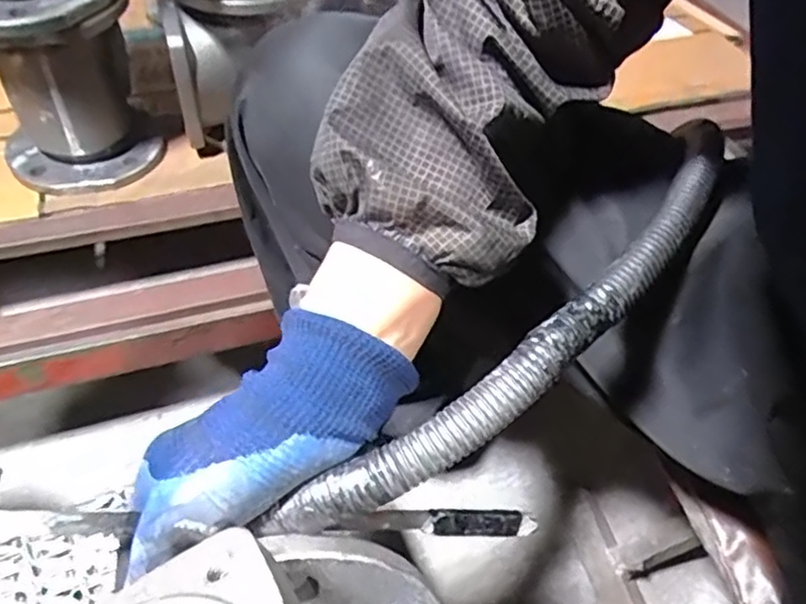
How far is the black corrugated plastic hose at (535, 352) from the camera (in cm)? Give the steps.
Endpoints: (268, 536), (716, 123)
Real size ≈ 28.2 cm
Apparent size = √((716 − 268)² + (536 − 123)²) = 609 px
Focal length ≈ 670 px
Depth = focal length × real size / apparent size = 670 × 28.2 / 609 = 31.0 cm
